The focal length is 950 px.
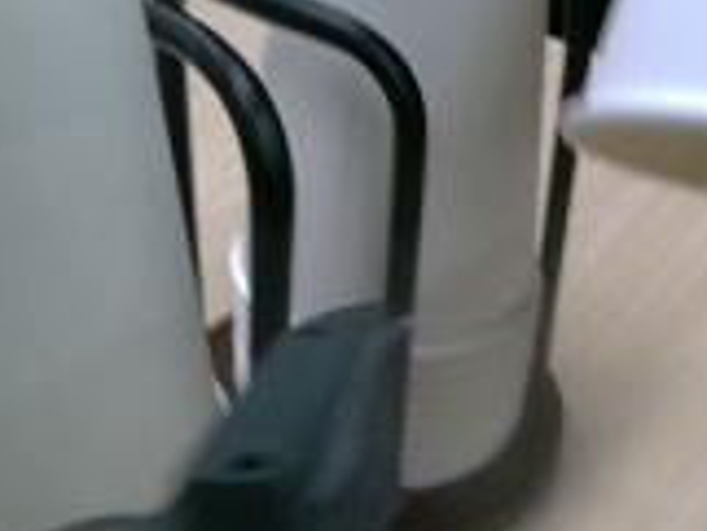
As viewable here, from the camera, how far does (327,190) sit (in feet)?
0.644

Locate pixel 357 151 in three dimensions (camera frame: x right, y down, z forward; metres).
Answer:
(0.002, -0.022, 0.189)

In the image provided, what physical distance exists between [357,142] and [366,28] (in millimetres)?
28

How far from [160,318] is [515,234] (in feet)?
0.316

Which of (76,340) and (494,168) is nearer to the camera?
(76,340)

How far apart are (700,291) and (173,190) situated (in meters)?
0.243

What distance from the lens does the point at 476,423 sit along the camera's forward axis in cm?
22.8

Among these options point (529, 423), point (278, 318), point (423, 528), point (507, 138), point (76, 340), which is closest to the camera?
point (76, 340)

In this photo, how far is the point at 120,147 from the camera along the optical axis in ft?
0.422

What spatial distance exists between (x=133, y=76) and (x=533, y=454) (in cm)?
15.4

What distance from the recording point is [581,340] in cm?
30.5

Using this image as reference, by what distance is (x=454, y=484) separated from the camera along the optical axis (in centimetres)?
23.2

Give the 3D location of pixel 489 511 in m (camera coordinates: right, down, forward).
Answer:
(0.033, 0.060, 0.226)

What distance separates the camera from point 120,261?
133 millimetres

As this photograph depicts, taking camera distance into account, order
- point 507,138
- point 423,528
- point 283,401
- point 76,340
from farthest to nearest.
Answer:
point 423,528
point 507,138
point 76,340
point 283,401

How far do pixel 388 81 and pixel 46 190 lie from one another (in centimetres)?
6.4

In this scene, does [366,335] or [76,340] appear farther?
[76,340]

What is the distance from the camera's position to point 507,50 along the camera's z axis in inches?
7.42

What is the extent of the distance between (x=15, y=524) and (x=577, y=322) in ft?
0.711

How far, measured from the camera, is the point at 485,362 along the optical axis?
21.8 cm

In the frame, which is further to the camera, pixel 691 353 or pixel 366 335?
pixel 691 353

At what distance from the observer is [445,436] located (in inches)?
8.79

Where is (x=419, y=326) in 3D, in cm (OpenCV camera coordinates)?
(1.5, 1.3, 20.4)
